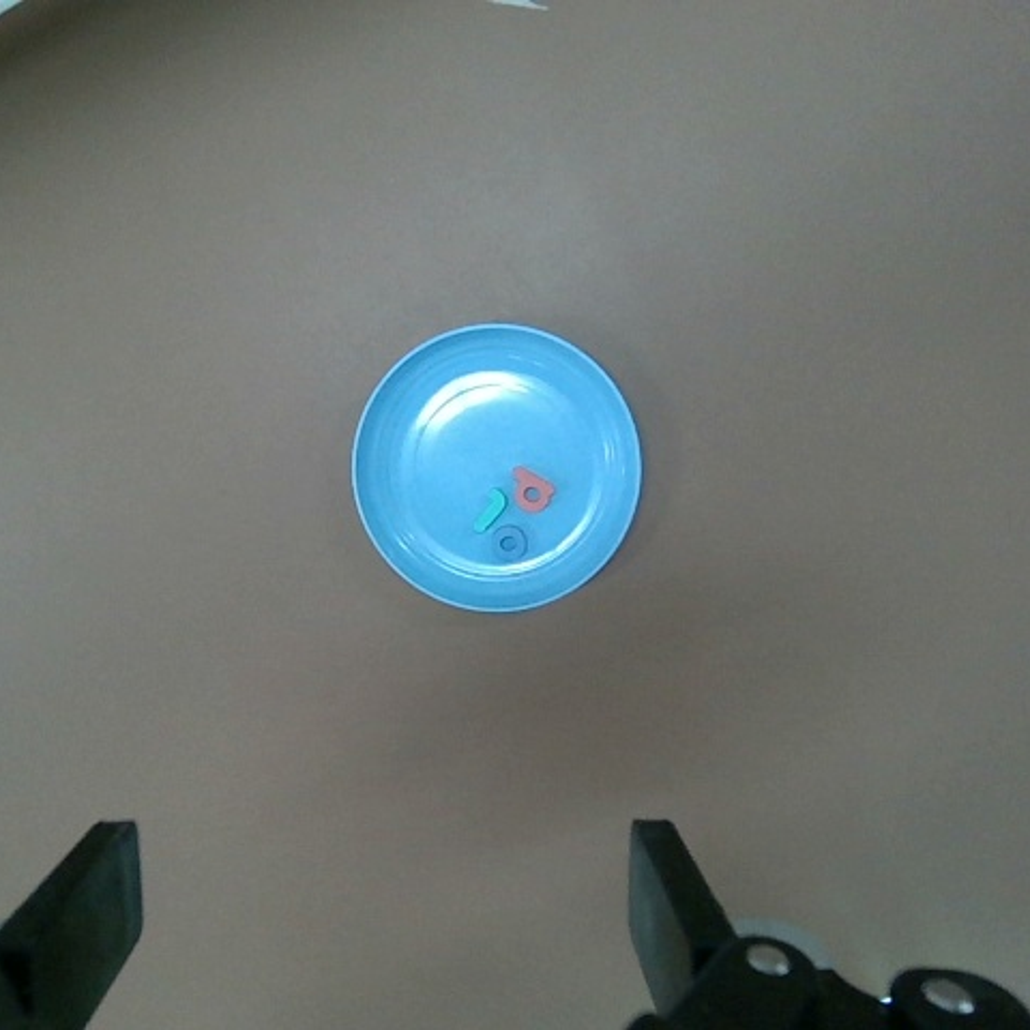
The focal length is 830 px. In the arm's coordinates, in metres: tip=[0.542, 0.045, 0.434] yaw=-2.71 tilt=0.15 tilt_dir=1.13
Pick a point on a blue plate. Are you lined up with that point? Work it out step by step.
Blue plate: at (498, 466)
Going straight down, the gripper lands at: (498, 497)
Error right in the image: about 0.001 m
Error up in the image: about 0.022 m
Image right, in the arm's axes = (cos(yaw), sin(yaw)) = (cos(-2.71), sin(-2.71)) = (-0.908, -0.418)
Image up, in the arm's axes = (-sin(yaw), cos(yaw)) = (0.418, -0.908)
Move = error right * image right + error up * image up = 0.001 * (-0.908, -0.418) + 0.022 * (0.418, -0.908) = (0.008, -0.020) m
Goal = tip + move = (0.542, 0.045) + (0.008, -0.020) = (0.550, 0.025) m
Distance to move = sqrt(0.008^2 + (-0.020)^2) = 0.022 m
Lined up (within 0.02 m)? 0.022 >= 0.02, so no
